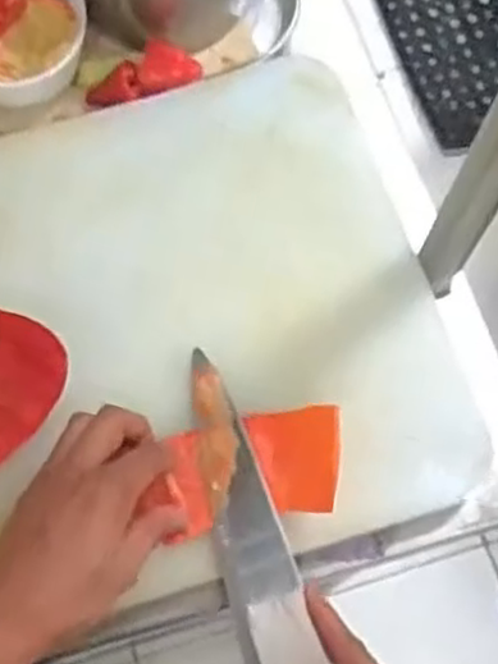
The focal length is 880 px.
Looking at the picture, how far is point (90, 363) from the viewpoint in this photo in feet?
1.96

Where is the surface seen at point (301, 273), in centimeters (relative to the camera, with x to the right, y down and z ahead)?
(3.4, -3.7, 60.5)

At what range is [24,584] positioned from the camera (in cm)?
43.8

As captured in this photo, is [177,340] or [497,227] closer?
[177,340]

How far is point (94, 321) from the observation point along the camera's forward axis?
60.4cm

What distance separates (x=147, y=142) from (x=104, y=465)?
25.5 centimetres

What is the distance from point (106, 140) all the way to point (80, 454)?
9.66 inches

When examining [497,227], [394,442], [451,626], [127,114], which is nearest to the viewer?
[394,442]

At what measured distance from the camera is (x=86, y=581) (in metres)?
0.45

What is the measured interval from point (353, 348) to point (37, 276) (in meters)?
0.22

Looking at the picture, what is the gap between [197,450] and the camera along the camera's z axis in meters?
0.55

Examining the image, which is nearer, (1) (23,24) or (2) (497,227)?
(1) (23,24)

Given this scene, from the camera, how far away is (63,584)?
1.456 feet

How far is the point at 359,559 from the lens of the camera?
0.57 m

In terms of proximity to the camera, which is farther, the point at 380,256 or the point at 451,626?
the point at 451,626

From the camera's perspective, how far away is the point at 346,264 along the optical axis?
605 millimetres

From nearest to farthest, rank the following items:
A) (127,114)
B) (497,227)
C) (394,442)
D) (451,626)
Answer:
(394,442)
(127,114)
(451,626)
(497,227)

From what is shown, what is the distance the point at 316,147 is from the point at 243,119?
5.5 cm

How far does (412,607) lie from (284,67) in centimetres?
98.7

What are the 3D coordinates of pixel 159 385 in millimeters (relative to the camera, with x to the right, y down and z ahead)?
(-60, 37, 590)

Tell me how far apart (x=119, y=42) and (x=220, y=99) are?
10.6 cm

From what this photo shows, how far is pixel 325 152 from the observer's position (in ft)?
2.06

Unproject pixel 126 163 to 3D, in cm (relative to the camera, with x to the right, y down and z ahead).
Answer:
(-8.6, -11.5, 63.1)
